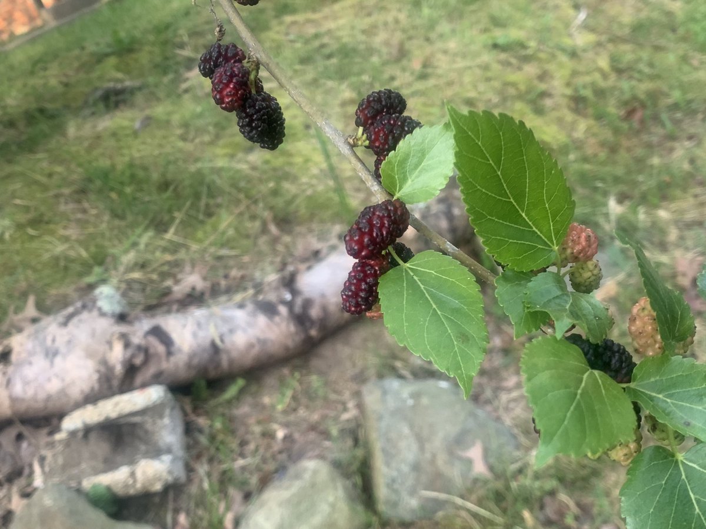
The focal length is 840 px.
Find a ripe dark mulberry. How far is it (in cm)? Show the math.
Position in the image: (606, 357)
Edges: (568, 335), (632, 373)
Span in the image = √((632 - 568)² + (373 - 335)²) = 74 px
Real span ≈ 2.3 cm
Depth = focal length · real span / span in the image = 840 · 2.3 / 74 = 26.1 cm
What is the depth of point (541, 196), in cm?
24.7
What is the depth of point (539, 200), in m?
0.248
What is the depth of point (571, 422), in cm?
21.6
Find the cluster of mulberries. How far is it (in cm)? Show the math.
Position in the image: (372, 251)
Edges: (350, 312), (392, 201)
Span in the image = √((392 - 350)² + (312 - 201)²) = 119 px
Real span ≈ 3.7 cm
Depth = focal length · real span / span in the image = 840 · 3.7 / 119 = 26.1 cm
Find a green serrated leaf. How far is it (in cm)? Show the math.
Position in the image: (511, 188)
Edges: (474, 112), (548, 264)
Span in the image = √((548 - 474)² + (264 - 112)²) = 169 px
Real span ≈ 4.9 cm
Depth = focal length · real span / span in the image = 840 · 4.9 / 169 = 24.4 cm
